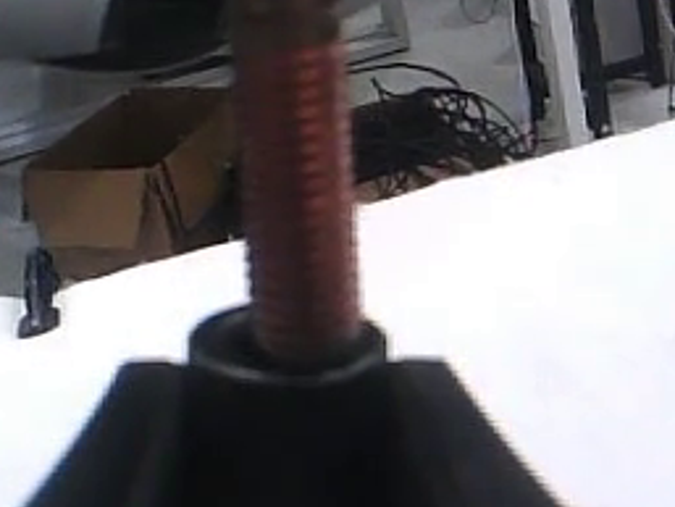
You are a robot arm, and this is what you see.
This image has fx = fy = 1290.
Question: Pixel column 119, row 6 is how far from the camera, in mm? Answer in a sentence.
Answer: Its depth is about 139 mm.

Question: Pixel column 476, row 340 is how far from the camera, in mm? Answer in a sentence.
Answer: Its depth is about 568 mm.

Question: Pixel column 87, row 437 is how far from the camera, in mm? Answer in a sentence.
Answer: Its depth is about 102 mm.

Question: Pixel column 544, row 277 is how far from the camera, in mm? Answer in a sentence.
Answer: Its depth is about 600 mm.

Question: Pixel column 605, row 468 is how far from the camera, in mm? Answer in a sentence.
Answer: Its depth is about 483 mm.

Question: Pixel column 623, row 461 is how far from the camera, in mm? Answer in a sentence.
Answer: Its depth is about 483 mm.

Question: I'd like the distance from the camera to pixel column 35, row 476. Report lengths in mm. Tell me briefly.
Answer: Maybe 551 mm.

